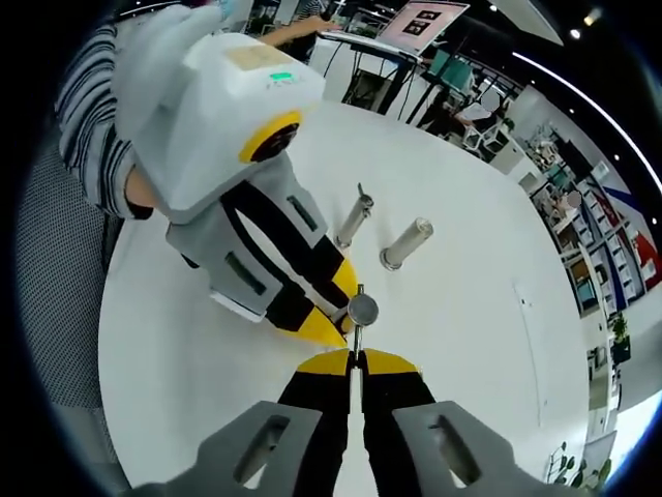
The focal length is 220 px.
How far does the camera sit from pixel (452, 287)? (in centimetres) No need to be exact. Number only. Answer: 24
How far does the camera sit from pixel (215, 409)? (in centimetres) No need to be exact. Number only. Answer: 11
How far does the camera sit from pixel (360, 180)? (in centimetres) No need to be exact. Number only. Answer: 28
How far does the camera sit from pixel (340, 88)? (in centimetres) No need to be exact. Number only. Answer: 149
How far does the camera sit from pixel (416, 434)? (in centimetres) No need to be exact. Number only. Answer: 4
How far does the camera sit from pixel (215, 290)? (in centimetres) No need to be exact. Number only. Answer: 9
